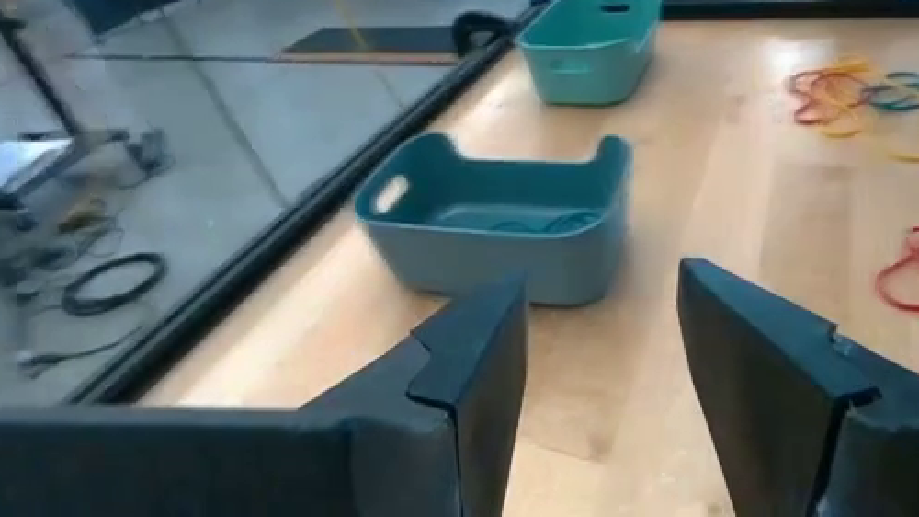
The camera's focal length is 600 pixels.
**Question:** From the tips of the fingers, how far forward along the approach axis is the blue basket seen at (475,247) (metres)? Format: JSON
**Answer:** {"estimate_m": 0.181}

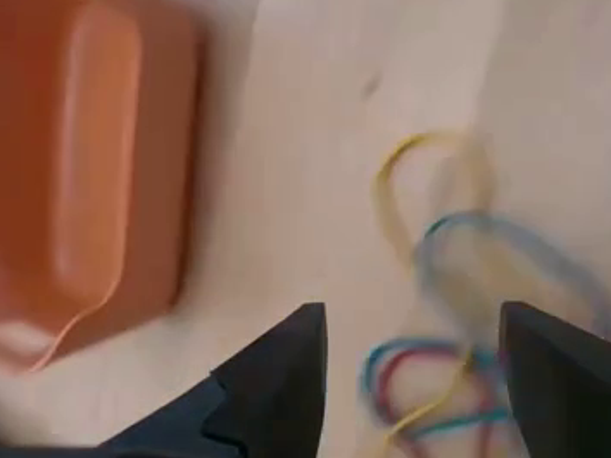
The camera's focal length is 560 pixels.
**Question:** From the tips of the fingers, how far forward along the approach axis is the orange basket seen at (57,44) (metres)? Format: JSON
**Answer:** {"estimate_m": 0.170}

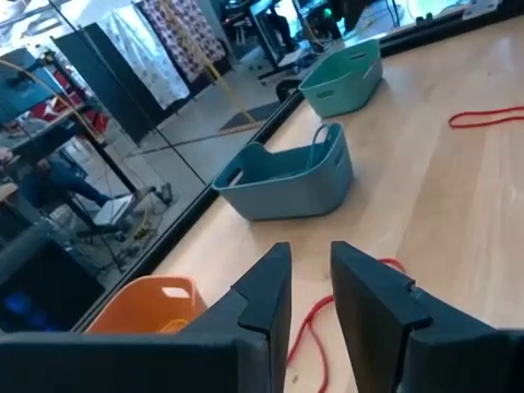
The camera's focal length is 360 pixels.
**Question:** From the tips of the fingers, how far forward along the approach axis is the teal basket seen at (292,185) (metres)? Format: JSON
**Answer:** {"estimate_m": 0.235}

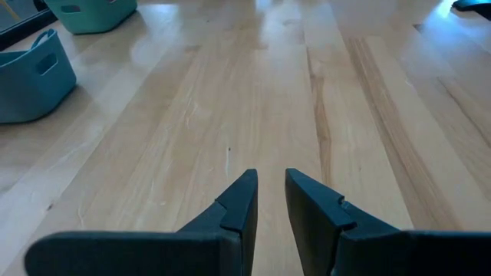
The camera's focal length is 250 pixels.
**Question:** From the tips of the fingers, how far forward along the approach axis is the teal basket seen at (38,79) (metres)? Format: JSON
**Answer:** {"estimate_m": 0.144}

